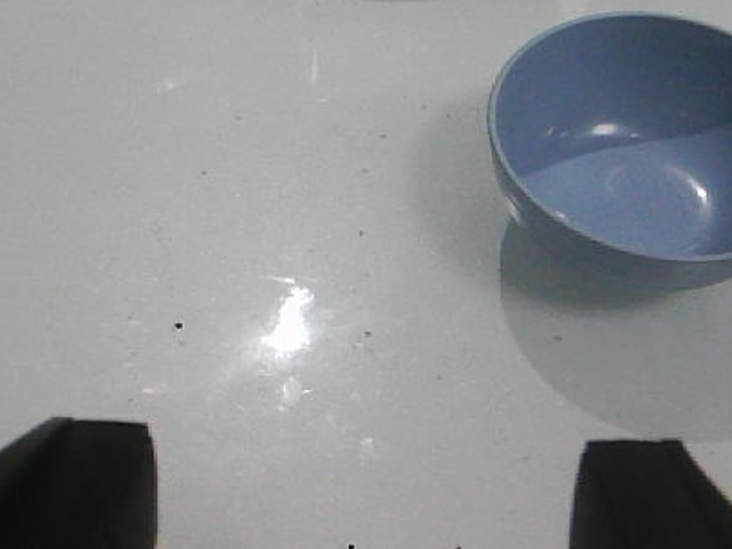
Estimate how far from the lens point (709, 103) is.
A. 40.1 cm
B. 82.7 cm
A
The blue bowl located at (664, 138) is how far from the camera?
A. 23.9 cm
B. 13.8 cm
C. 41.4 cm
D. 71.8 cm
C
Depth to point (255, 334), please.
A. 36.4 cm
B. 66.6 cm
A
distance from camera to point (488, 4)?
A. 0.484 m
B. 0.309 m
A
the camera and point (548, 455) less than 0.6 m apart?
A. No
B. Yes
B
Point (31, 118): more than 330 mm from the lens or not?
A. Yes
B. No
A
